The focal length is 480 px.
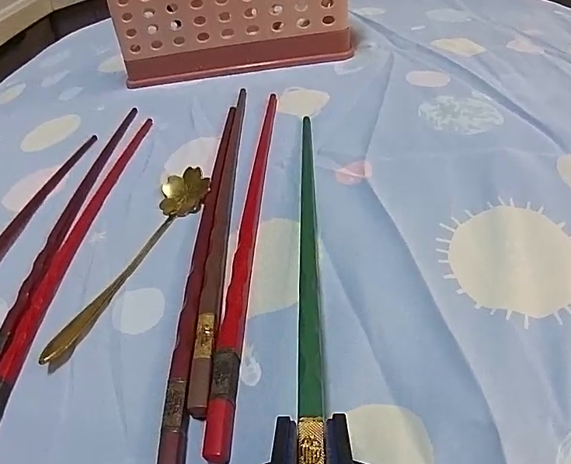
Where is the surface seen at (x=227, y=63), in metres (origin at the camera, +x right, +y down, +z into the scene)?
(-0.045, -0.132, 0.357)

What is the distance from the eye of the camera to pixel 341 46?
35.6 centimetres

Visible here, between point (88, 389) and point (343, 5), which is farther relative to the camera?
point (343, 5)

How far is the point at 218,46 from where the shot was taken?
1.142 feet

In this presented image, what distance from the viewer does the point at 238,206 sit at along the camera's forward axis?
0.224 m

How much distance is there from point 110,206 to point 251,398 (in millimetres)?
142

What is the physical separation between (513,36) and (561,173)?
9.33 inches

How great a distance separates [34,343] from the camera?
0.577ft

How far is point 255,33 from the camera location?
0.343 metres

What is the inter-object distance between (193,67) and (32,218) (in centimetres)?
17.8

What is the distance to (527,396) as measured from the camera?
13.1 cm

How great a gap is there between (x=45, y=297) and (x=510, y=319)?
19.0 centimetres

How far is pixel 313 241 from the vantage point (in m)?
0.192

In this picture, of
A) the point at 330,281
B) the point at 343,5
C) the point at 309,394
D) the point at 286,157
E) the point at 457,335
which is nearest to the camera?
the point at 309,394

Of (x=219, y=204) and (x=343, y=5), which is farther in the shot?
(x=343, y=5)

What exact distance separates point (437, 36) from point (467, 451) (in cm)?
36.2

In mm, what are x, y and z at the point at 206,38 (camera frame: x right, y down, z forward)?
(-61, -150, 347)

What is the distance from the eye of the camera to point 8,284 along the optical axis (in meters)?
0.208

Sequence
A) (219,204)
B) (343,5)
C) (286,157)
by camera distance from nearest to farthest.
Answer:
(219,204) < (286,157) < (343,5)

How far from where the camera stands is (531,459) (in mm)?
115

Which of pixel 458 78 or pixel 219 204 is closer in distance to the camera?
pixel 219 204

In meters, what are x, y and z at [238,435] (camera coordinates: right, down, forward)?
(-0.015, 0.061, 0.136)

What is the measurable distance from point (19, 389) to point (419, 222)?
0.177 metres
